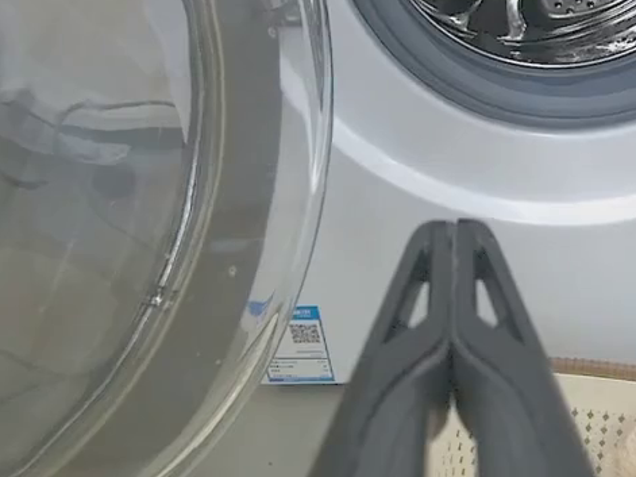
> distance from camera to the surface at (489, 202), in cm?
52.5
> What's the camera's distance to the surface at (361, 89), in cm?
49.7
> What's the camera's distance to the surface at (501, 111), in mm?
485
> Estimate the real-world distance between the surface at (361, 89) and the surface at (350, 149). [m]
0.047
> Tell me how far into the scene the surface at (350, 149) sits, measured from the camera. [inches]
20.2
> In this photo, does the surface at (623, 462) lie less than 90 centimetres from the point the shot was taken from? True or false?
True.
